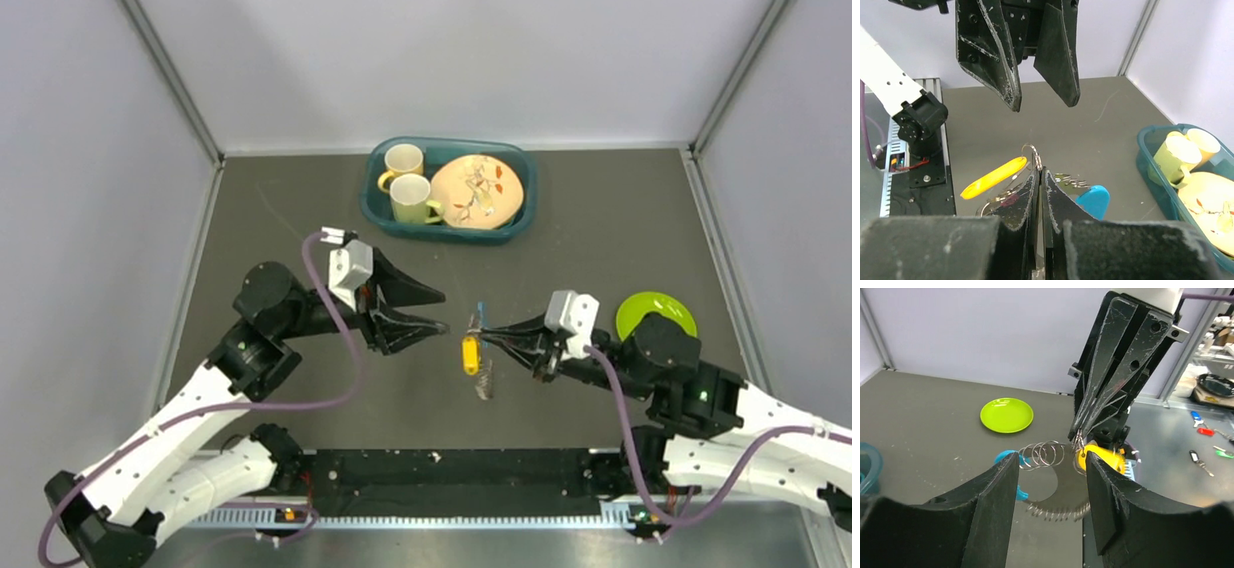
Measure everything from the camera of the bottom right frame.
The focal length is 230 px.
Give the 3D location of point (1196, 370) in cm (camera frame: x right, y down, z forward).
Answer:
(57.1, -22.4, 88.1)

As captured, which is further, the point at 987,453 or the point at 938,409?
the point at 938,409

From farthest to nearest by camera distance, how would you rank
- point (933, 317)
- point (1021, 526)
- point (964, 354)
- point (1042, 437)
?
point (964, 354) → point (933, 317) → point (1042, 437) → point (1021, 526)

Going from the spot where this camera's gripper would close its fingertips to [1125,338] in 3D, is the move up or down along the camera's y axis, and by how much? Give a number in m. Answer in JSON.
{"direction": "up", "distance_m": 0.094}

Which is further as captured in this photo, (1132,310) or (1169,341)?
(1169,341)

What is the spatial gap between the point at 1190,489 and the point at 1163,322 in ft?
1.694

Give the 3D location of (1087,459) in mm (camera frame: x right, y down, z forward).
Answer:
(24, 20, 143)

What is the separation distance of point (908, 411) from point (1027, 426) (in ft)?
1.148

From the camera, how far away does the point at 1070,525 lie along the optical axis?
46.9 cm

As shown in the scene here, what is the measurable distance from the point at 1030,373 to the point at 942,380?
303 millimetres

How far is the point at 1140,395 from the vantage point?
2.686 ft

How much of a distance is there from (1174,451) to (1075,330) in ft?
1.517

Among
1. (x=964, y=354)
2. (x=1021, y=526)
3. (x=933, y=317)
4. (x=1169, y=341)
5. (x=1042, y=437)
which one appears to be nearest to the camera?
(x=1169, y=341)

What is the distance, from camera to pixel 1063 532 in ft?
1.495

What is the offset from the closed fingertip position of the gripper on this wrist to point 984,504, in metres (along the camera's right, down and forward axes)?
(-0.023, 0.007, -0.072)

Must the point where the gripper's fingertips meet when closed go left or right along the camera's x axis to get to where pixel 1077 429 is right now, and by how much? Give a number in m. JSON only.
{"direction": "right", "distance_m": 0.022}

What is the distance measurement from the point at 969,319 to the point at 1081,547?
0.697 m

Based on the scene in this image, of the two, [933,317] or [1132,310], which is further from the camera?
[933,317]

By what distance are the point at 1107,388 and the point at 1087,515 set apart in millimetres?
363

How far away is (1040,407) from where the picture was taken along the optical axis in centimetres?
72.6

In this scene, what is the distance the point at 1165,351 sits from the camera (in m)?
0.214

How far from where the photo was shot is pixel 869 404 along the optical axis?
658 mm

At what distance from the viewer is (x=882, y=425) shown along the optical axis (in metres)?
0.605

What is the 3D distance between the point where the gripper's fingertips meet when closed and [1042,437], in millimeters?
486

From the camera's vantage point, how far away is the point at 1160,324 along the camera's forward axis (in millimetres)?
177

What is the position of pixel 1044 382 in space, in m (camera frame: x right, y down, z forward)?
(-0.018, -0.164, 0.823)

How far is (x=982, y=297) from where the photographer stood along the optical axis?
2.134 feet
